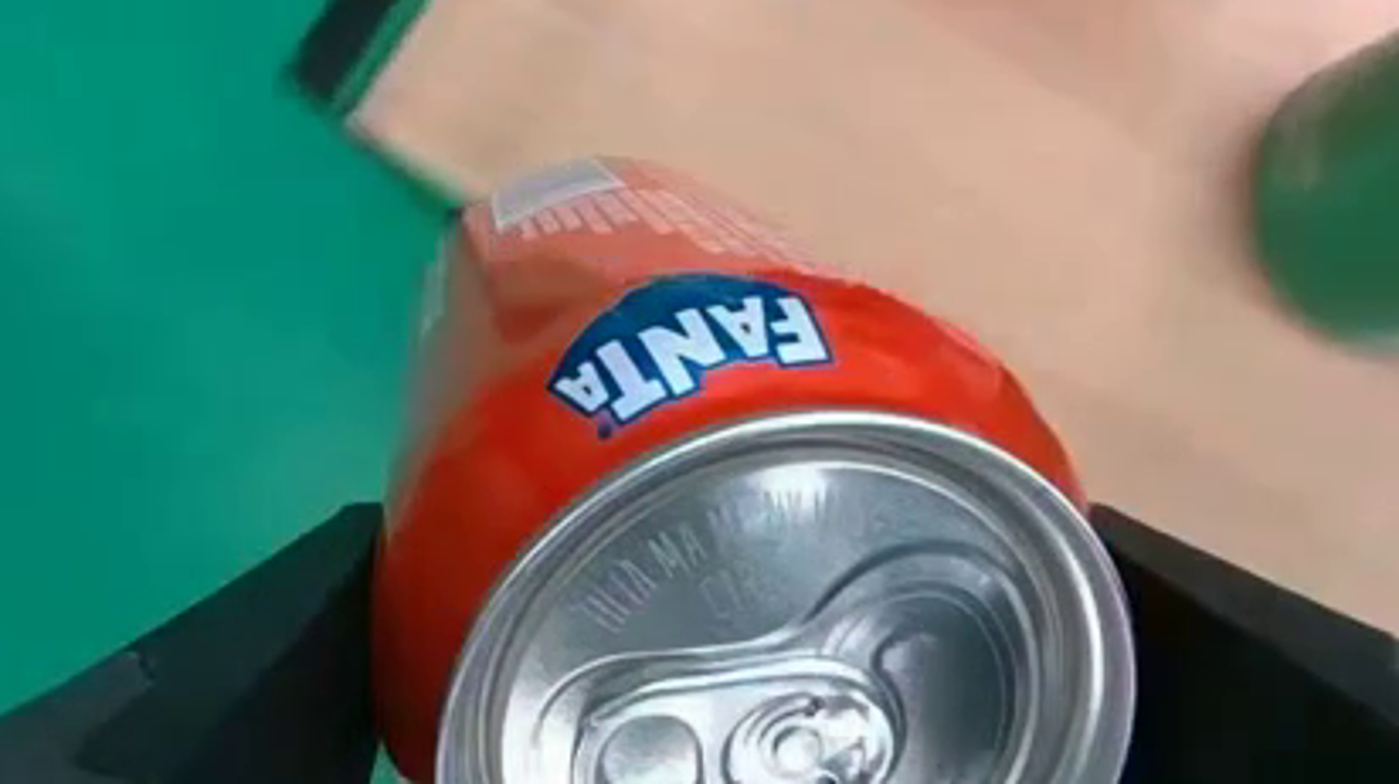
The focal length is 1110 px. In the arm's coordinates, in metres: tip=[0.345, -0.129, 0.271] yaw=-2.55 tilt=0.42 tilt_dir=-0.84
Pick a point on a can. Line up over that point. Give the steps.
Can: pixel (735, 619)
Spot straight below the gripper: (753, 562)
Offset right in the image ≈ -0.003 m
Offset up in the image ≈ -0.001 m
Image right, in the arm's axes = (cos(yaw), sin(yaw)) = (cos(-2.55), sin(-2.55)) = (-0.830, -0.558)
Image up, in the arm's axes = (-sin(yaw), cos(yaw)) = (0.558, -0.830)
Move = offset right · image right + offset up · image up = -0.003 · (-0.830, -0.558) + (-0.001) · (0.558, -0.830) = (0.002, 0.003) m
Target = tip + move = (0.345, -0.129) + (0.002, 0.003) = (0.347, -0.126) m
Distance to move = √(0.002² + 0.003²) = 0.004 m
Already lined up (within 0.02 m)? 0.004 < 0.02, so yes
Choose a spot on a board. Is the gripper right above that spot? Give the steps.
Board: pixel (928, 79)
Spot straight below the gripper: (753, 562)
Offset right in the image ≈ 0.042 m
Offset up in the image ≈ 0.089 m
Image right, in the arm's axes = (cos(yaw), sin(yaw)) = (cos(-2.55), sin(-2.55)) = (-0.830, -0.558)
Image up, in the arm's axes = (-sin(yaw), cos(yaw)) = (0.558, -0.830)
Move = offset right · image right + offset up · image up = 0.042 · (-0.830, -0.558) + 0.089 · (0.558, -0.830) = (0.015, -0.097) m
Target = tip + move = (0.345, -0.129) + (0.015, -0.097) = (0.360, -0.226) m
Distance to move = √(0.015² + (-0.097)²) = 0.098 m
Lined up (within 0.02 m)? 0.098 ≥ 0.02, so no
